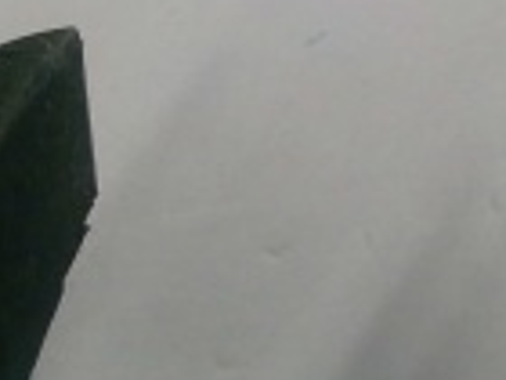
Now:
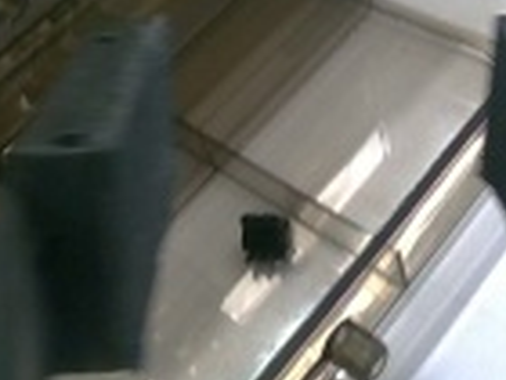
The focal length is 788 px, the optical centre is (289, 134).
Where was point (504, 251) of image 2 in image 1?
out of view
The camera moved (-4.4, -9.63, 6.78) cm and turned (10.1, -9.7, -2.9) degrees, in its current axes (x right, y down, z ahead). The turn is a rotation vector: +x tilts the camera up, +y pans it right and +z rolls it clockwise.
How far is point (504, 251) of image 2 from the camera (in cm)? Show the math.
In image 1: out of view, so can't triangulate
Depth ≈ 18.8 cm
